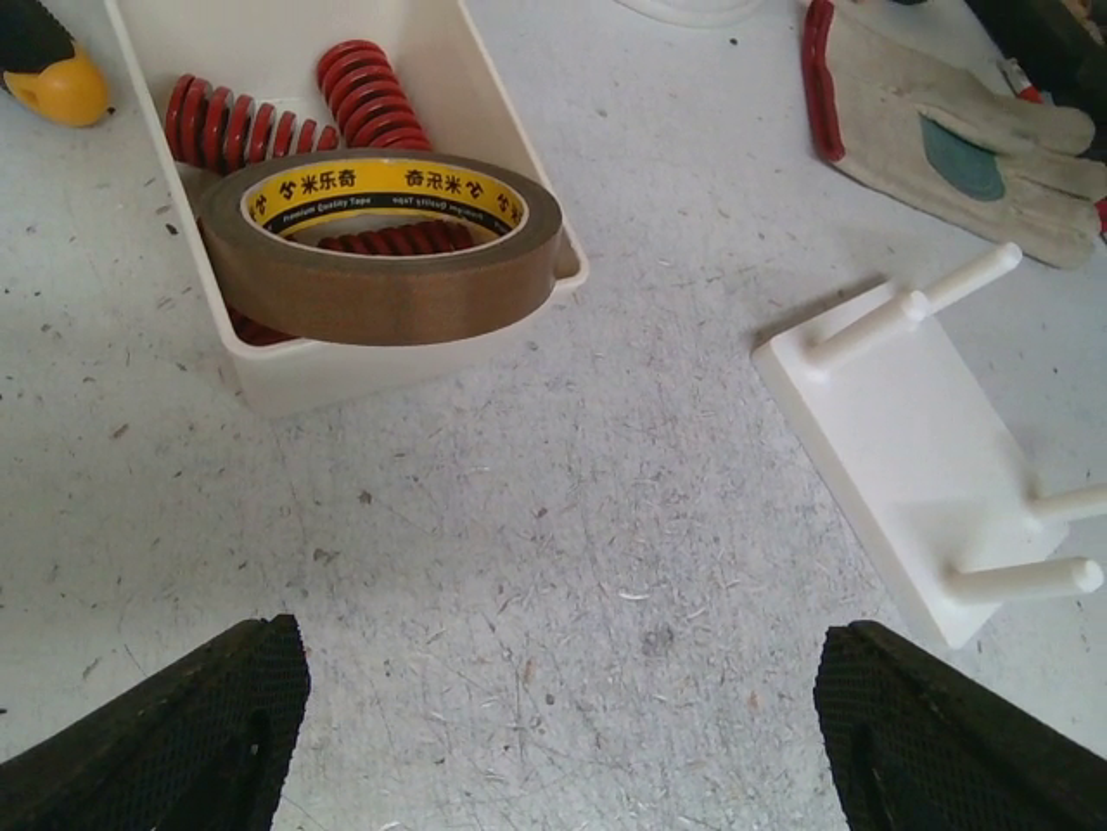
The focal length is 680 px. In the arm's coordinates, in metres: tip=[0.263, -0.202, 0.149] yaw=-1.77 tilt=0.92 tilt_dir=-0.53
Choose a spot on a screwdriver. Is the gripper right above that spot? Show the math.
Screwdriver: at (47, 70)
Where the gripper would land: (401, 690)
Gap right in the picture ≈ -0.136 m
Gap up in the picture ≈ 0.182 m
Picture right, in the arm's axes = (cos(yaw), sin(yaw)) = (cos(-1.77), sin(-1.77)) = (-0.198, -0.980)
Picture up, in the arm's axes = (-sin(yaw), cos(yaw)) = (0.980, -0.198)
Move = gap right × picture right + gap up × picture up = -0.136 × (-0.198, -0.980) + 0.182 × (0.980, -0.198) = (0.205, 0.097) m
Goal = tip + move = (0.263, -0.202) + (0.205, 0.097) = (0.468, -0.105) m
Distance to move = √(0.205² + 0.097²) = 0.227 m
Lined up (within 0.02 m)? 0.227 ≥ 0.02, so no
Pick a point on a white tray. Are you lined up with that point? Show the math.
White tray: at (260, 47)
Where the gripper would land: (401, 690)
Gap right in the picture ≈ -0.078 m
Gap up in the picture ≈ 0.217 m
Picture right, in the arm's axes = (cos(yaw), sin(yaw)) = (cos(-1.77), sin(-1.77)) = (-0.198, -0.980)
Picture up, in the arm's axes = (-sin(yaw), cos(yaw)) = (0.980, -0.198)
Move = gap right × picture right + gap up × picture up = -0.078 × (-0.198, -0.980) + 0.217 × (0.980, -0.198) = (0.228, 0.033) m
Goal = tip + move = (0.263, -0.202) + (0.228, 0.033) = (0.491, -0.169) m
Distance to move = √(0.228² + 0.033²) = 0.230 m
Lined up (within 0.02 m)? 0.230 ≥ 0.02, so no
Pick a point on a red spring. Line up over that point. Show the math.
Red spring: at (217, 130)
Where the gripper would land: (401, 690)
Gap right in the picture ≈ -0.085 m
Gap up in the picture ≈ 0.173 m
Picture right, in the arm's axes = (cos(yaw), sin(yaw)) = (cos(-1.77), sin(-1.77)) = (-0.198, -0.980)
Picture up, in the arm's axes = (-sin(yaw), cos(yaw)) = (0.980, -0.198)
Move = gap right × picture right + gap up × picture up = -0.085 × (-0.198, -0.980) + 0.173 × (0.980, -0.198) = (0.186, 0.049) m
Goal = tip + move = (0.263, -0.202) + (0.186, 0.049) = (0.449, -0.153) m
Distance to move = √(0.186² + 0.049²) = 0.192 m
Lined up before moving (within 0.02 m)? 0.192 ≥ 0.02, so no
